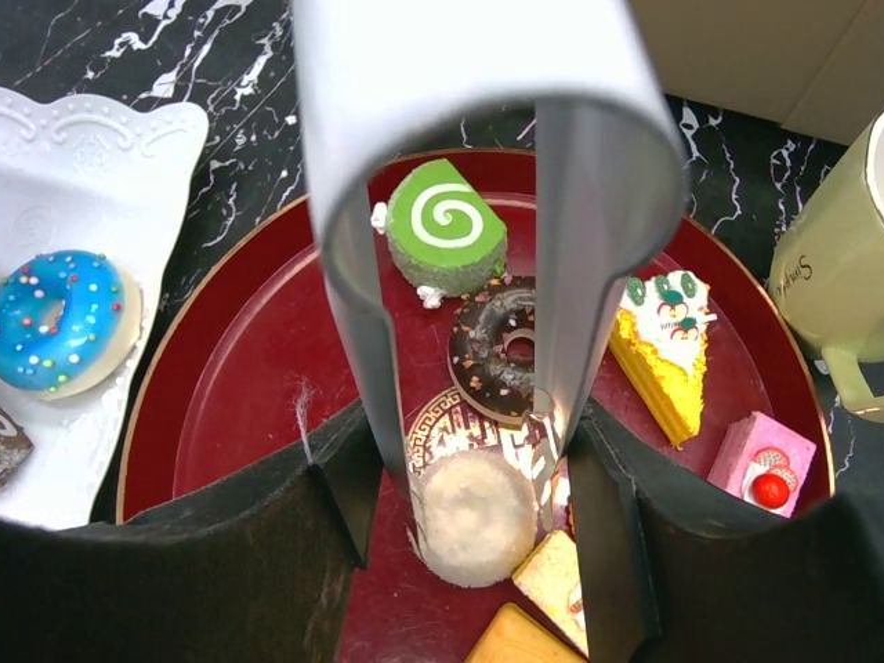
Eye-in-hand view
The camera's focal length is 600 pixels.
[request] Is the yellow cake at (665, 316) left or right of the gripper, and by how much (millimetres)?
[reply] 78 millimetres right
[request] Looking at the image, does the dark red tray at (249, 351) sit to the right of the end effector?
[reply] no
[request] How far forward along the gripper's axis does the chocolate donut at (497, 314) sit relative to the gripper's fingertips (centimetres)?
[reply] 9.7 centimetres
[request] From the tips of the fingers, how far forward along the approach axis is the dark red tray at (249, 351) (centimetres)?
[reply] 10.0 centimetres
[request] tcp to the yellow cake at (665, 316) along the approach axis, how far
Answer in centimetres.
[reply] 8.9 centimetres
